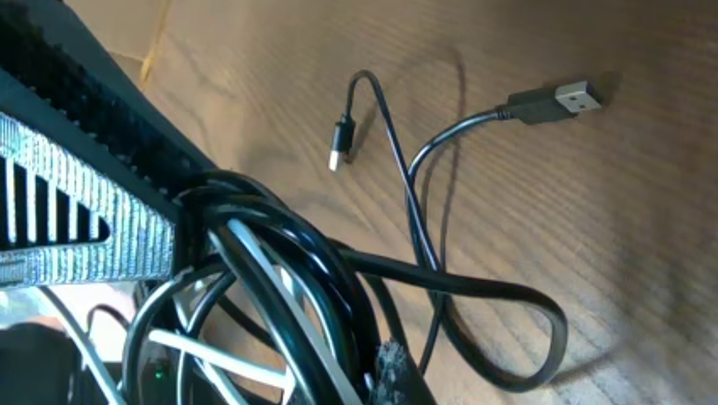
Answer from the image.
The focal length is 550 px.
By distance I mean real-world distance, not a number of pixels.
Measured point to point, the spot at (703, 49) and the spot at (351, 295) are 0.141m apart.
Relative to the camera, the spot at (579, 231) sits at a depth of 0.191m.
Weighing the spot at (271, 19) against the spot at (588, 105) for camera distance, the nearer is the spot at (588, 105).
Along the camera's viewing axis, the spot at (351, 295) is 0.098m out.
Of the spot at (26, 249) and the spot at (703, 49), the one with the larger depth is the spot at (703, 49).
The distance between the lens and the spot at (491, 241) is 0.222m.
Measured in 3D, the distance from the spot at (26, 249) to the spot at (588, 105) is 0.177m.
